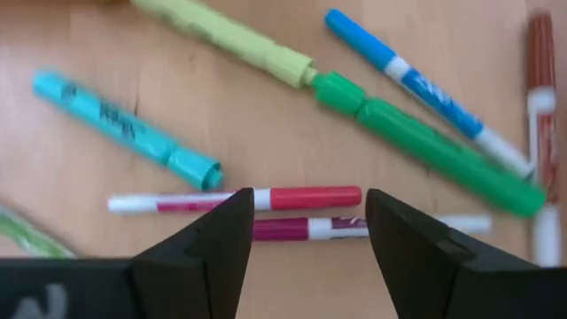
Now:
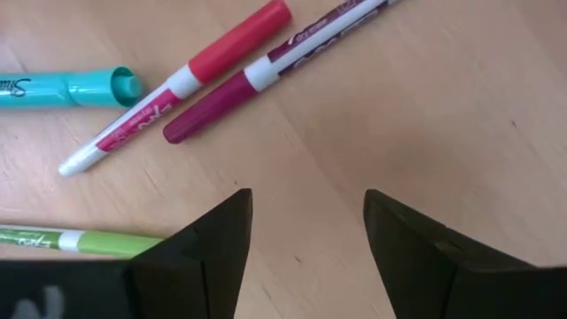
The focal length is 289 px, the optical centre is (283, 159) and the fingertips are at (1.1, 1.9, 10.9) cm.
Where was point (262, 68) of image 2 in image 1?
[323, 227]
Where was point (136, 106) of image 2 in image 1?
[211, 196]
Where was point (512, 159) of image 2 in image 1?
out of view
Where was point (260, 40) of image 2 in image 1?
[330, 205]
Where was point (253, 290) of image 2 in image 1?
out of view
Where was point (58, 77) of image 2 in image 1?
[167, 142]
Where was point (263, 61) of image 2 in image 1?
[326, 222]
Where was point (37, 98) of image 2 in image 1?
[139, 146]
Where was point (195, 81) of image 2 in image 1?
[268, 206]
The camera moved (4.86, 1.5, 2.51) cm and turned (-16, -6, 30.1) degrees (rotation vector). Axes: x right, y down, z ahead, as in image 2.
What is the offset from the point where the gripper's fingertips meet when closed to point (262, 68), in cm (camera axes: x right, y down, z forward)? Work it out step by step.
In image 1: (323, 227)
Lens distortion: small
With the camera's turn undone = (323, 227) rotated by (16, 6, -30.1) degrees = (361, 112)
Disparity in x = 361 - 262 = 99 px
Pixels from centre = 361 - 283 = 78 px
Depth = (focal length · move right - pixels from centre · move ahead) / disparity = (289 · 4.86 - 78 · 2.51) / 99 = (1404.54 - 195.78) / 99 = 1208.76 / 99 = 12.2 cm
Right of the camera = (x - centre x) · depth / focal length = (262 - 283) · 12.2 / 289 = -0.9 cm
Down from the camera = (y - centre y) · depth / focal length = (68 - 159) · 12.2 / 289 = -3.8 cm
Offset = (right, down, depth) - fingertips = (-0.9, -3.8, 12.2) - (1.1, 1.9, 10.9) = (-2.0, -5.7, 1.3) cm
Between the fingers? no
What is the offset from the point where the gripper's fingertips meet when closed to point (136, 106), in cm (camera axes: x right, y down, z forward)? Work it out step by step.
In image 1: (211, 196)
Lens distortion: small
With the camera's turn undone = (211, 196) rotated by (16, 6, -30.1) degrees = (249, 141)
Disparity in x = 249 - 136 = 113 px
Pixels from centre = 249 - 283 = -34 px
Depth = (focal length · move right - pixels from centre · move ahead) / disparity = (289 · 4.86 - (-34) · 2.51) / 113 = (1404.54 - (-85.34)) / 113 = 1489.88 / 113 = 13.2 cm
Right of the camera = (x - centre x) · depth / focal length = (136 - 283) · 13.2 / 289 = -6.7 cm
Down from the camera = (y - centre y) · depth / focal length = (106 - 159) · 13.2 / 289 = -2.4 cm
Offset = (right, down, depth) - fingertips = (-6.7, -2.4, 13.2) - (1.1, 1.9, 10.9) = (-7.8, -4.3, 2.3) cm
Between the fingers? no
